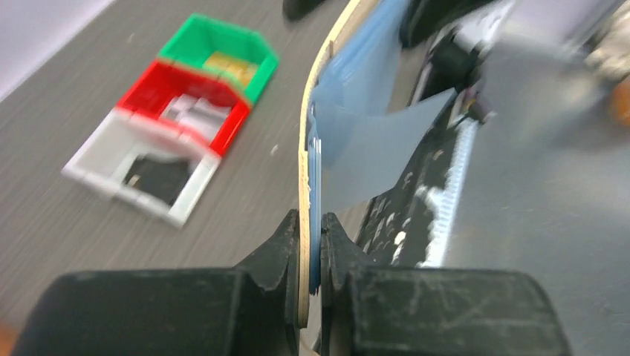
From one end to the other, the white bin seen at (125, 139) is roughly 7.3 inches.
The true width of the white bin seen at (125, 139) is 4.9 inches.
The image puts the white bin seen at (125, 139) at a depth of 21.2 inches.
